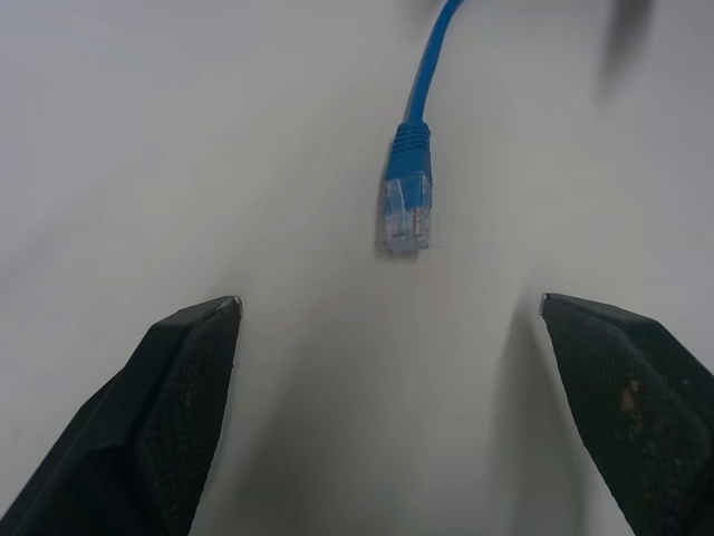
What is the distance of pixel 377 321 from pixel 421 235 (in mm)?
25

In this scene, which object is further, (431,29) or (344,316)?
(431,29)

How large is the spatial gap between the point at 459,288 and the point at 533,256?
0.89 inches

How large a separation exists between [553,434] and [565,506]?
0.014 metres

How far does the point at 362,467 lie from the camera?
90 mm

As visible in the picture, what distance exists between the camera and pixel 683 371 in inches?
2.48

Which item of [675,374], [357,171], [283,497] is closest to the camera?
[675,374]

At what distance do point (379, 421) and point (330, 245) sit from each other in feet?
0.148

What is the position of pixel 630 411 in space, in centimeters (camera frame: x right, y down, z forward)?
(4.3, 2.2, 6.8)

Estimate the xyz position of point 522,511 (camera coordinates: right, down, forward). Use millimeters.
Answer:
(33, 49, 87)

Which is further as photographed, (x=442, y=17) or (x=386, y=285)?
(x=442, y=17)

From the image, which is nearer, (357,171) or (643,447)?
(643,447)

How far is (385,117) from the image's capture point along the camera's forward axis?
0.433 feet

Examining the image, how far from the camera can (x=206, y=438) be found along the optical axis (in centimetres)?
7.9

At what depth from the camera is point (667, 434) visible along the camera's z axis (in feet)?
0.199

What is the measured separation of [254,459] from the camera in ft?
0.296

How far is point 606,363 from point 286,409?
6.3cm

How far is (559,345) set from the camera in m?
0.091

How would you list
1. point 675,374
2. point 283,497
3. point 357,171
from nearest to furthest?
1. point 675,374
2. point 283,497
3. point 357,171

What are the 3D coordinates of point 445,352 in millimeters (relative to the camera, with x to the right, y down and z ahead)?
(21, 19, 103)

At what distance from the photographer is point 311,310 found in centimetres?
10.6

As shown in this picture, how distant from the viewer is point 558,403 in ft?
0.320

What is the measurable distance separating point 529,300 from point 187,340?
3.13 inches
